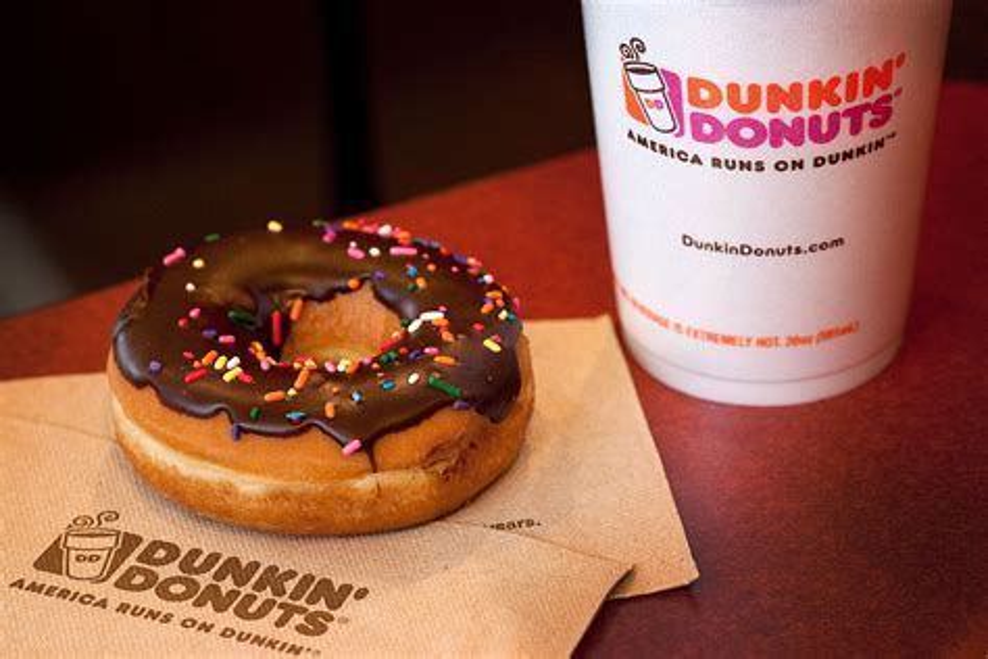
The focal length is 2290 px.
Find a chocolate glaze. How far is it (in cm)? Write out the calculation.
Position in the image: (317, 278)
Endpoints: (117, 324), (513, 340)
Span in the image = √((513 − 117)² + (340 − 324)²) = 396 px
True span ≈ 8.9 cm
Depth = focal length × true span ÷ span in the image = 2290 × 8.9 ÷ 396 = 51.5 cm
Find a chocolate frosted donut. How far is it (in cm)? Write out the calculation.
Position in the image: (322, 376)
Endpoints: (109, 372), (530, 380)
Span in the image = √((530 − 109)² + (380 − 372)²) = 421 px
True span ≈ 9.2 cm
Depth = focal length × true span ÷ span in the image = 2290 × 9.2 ÷ 421 = 50.0 cm
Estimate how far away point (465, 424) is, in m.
0.49
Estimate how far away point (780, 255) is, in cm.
50.6
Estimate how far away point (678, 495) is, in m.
0.51
